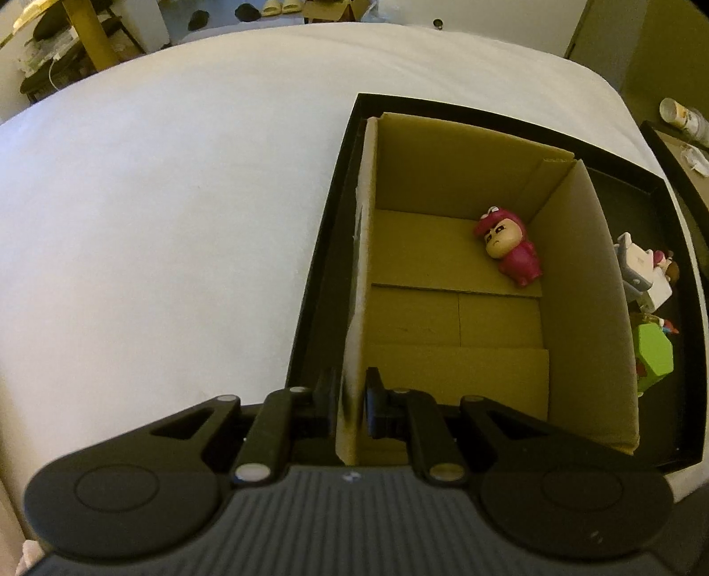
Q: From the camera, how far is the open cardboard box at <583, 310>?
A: about 6.7 inches
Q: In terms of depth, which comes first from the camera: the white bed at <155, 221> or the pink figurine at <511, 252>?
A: the pink figurine
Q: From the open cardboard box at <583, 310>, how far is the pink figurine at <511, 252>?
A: about 2.5 inches
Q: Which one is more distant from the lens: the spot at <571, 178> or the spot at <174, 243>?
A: the spot at <174, 243>
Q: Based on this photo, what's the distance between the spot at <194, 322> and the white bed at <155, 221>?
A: about 4.5 inches
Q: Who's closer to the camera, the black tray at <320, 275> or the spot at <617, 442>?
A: the spot at <617, 442>
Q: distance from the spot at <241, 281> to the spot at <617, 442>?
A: about 10.5 inches
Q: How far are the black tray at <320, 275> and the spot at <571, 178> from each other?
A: about 7.4 inches
